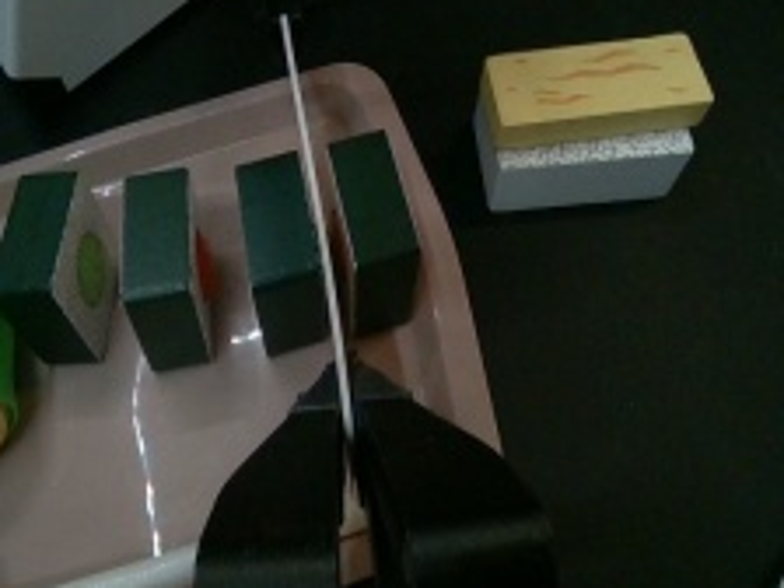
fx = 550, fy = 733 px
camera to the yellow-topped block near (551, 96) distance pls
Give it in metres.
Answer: 0.191 metres.
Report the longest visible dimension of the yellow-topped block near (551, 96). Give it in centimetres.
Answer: 7.6 centimetres.
